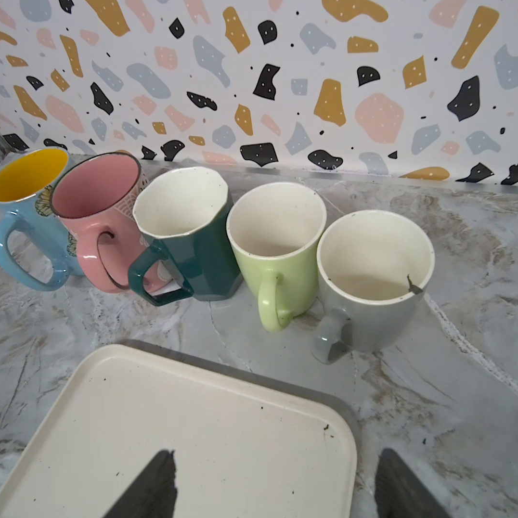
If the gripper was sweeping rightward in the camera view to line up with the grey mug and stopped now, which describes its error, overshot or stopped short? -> stopped short
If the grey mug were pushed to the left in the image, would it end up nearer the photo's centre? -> yes
